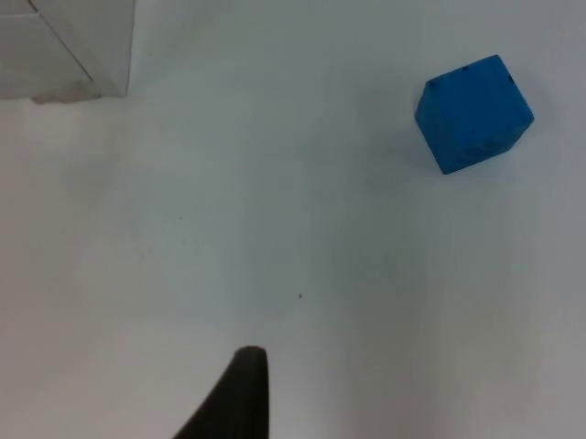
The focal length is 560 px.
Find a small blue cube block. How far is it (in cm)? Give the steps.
Position in the image: (472, 114)
Opposite edges: (425, 137), (518, 90)
Size in pixels = √((518 − 425)² + (137 − 90)²) = 104 px
Physical size ≈ 6.5 cm
Distance from the camera = focal length × physical size / size in pixels = 560 × 6.5 / 104 = 35.0 cm
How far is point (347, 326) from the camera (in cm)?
36.3
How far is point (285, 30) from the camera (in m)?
0.429
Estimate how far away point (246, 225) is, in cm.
38.7
